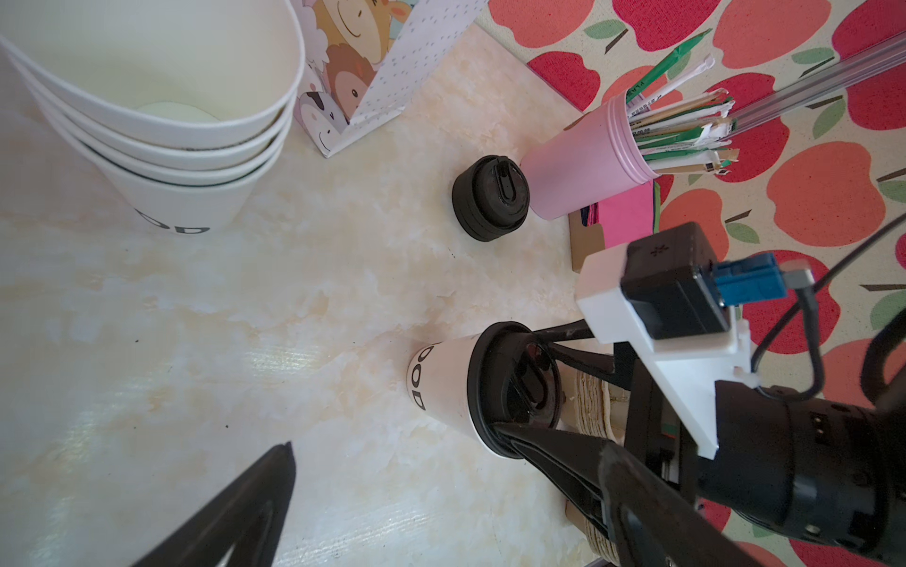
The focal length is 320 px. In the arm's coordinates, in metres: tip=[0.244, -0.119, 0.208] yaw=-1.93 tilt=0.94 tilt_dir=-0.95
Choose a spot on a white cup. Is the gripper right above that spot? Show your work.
White cup: at (440, 388)
Where the gripper would land: (294, 404)
Error right in the picture ≈ 0.089 m
Error up in the picture ≈ 0.010 m
Picture right, in the arm's axes = (cos(yaw), sin(yaw)) = (cos(-1.93), sin(-1.93)) = (-0.352, -0.936)
Picture up, in the arm's axes = (-sin(yaw), cos(yaw)) = (0.936, -0.352)
Move = error right × picture right + error up × picture up = 0.089 × (-0.352, -0.936) + 0.010 × (0.936, -0.352) = (-0.022, -0.087) m
Target = tip + move = (0.244, -0.119) + (-0.022, -0.087) = (0.222, -0.206) m
Length of the move = √((-0.022)² + (-0.087)²) = 0.090 m
Lined up (within 0.02 m)? 0.090 ≥ 0.02, so no
